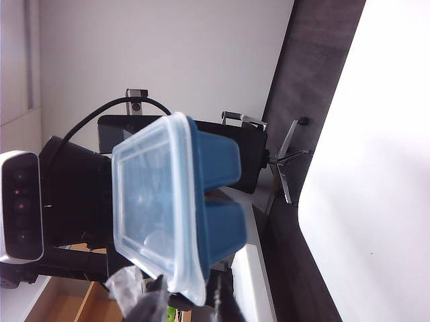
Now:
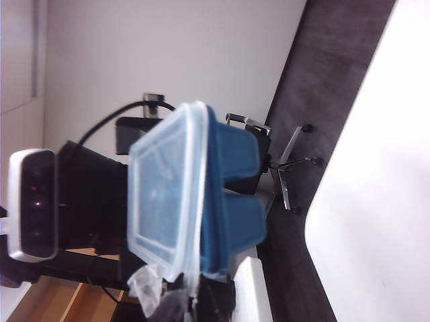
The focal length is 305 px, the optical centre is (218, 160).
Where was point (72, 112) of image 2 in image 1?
[69, 120]
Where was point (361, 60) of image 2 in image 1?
hidden
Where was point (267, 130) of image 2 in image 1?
[263, 126]
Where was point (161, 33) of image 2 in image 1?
[153, 36]
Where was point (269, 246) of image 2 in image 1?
[274, 240]
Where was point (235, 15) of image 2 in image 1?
[225, 13]
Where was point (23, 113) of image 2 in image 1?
[21, 124]
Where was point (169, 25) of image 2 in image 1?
[160, 28]
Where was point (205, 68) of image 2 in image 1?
[199, 68]
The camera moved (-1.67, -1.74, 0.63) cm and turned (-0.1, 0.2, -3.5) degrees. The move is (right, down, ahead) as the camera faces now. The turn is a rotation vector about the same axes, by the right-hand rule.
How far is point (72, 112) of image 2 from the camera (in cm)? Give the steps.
Match in image 1: (69, 120)
Lens distortion: small
Without the rotation = (69, 120) rotated by (0.1, -0.2, 3.5) degrees = (70, 110)
Disparity in x = 70 - 72 = -2 px, too small to triangulate
Depth ≈ 345.3 cm
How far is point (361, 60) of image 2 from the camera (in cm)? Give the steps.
Match in image 1: hidden, so can't triangulate
Depth ≈ 190.8 cm
